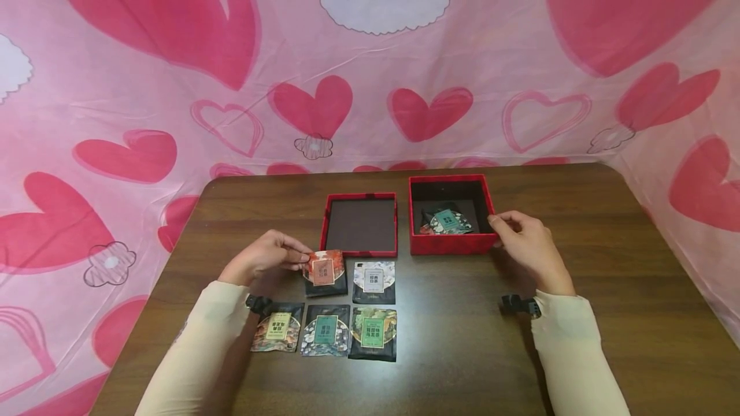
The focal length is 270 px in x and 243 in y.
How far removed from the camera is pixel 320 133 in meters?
0.572

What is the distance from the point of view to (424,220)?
1.882 ft

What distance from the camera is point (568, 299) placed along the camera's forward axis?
34.3cm

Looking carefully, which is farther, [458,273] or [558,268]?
[458,273]

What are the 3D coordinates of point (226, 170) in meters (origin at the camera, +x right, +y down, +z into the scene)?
(-0.377, -0.106, 0.701)

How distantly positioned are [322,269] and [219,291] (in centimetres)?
17.3

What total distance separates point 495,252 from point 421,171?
0.875 feet

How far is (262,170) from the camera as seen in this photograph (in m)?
0.698

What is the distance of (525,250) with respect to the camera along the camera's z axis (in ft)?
1.275

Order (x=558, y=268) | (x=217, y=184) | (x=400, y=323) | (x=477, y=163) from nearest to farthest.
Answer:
1. (x=558, y=268)
2. (x=400, y=323)
3. (x=477, y=163)
4. (x=217, y=184)

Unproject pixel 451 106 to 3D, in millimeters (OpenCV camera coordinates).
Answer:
(151, -209, 500)

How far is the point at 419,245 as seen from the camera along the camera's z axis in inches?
19.28

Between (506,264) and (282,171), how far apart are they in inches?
22.31

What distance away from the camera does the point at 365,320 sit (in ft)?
1.538

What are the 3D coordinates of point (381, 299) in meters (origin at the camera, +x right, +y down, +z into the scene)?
(0.019, 0.188, 0.490)

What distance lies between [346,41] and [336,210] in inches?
13.96

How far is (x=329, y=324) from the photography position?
1.541 feet

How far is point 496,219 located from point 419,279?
0.601 feet

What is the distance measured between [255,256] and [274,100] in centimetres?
31.7

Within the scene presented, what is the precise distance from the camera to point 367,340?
448 mm

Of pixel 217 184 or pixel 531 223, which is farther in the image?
pixel 217 184

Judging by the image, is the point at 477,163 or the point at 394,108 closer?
the point at 394,108

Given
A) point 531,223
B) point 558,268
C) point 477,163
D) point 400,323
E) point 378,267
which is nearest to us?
point 558,268
